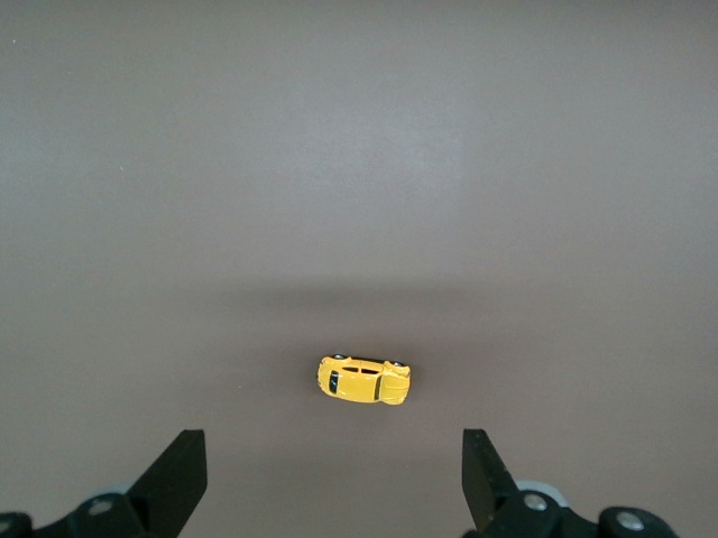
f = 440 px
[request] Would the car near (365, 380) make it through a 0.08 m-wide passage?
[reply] yep
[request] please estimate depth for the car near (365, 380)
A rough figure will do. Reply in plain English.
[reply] I'd say 0.48 m.
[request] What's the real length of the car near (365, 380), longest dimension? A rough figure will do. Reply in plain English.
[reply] About 0.11 m, I think.
